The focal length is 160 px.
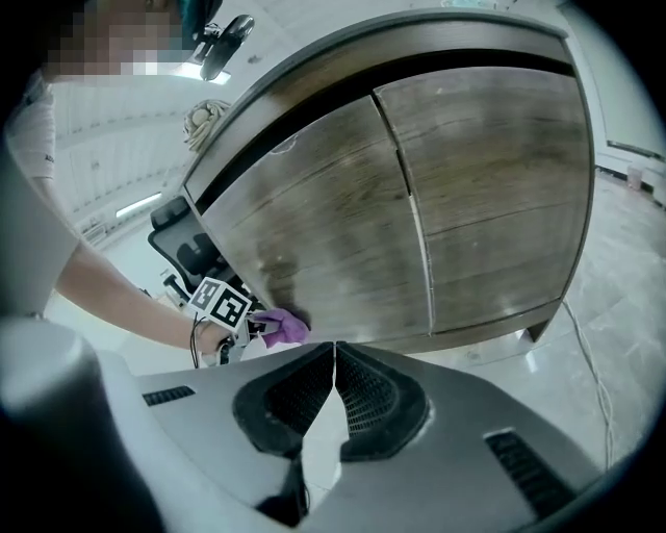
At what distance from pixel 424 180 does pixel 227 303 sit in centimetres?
34.1

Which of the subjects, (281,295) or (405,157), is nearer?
(405,157)

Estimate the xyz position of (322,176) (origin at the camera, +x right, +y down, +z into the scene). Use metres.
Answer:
(-0.016, -0.120, 0.192)

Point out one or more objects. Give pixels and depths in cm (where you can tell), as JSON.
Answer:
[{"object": "purple cloth", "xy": [288, 327], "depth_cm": 37.0}, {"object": "bare forearm", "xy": [116, 298]}, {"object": "thin cable", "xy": [587, 355]}, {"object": "dark wooden two-door cabinet", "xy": [416, 207], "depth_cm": 18.8}]

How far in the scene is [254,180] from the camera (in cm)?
21.1

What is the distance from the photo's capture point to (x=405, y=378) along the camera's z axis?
2.48 inches

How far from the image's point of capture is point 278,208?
231 mm

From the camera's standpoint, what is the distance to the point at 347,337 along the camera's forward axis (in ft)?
1.289

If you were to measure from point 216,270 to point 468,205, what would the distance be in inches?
56.19

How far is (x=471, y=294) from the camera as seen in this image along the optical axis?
238 millimetres

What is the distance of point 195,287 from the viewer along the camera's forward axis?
92.3cm

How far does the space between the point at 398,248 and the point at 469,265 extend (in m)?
0.130

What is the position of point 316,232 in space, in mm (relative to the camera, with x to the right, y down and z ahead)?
(-27, -54, 242)

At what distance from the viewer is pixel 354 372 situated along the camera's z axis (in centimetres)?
8.5

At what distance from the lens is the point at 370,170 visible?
17.5 centimetres

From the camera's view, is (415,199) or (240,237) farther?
(240,237)

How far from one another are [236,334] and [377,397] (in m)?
0.266

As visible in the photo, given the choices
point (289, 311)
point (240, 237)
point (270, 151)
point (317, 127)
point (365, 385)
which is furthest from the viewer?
point (289, 311)
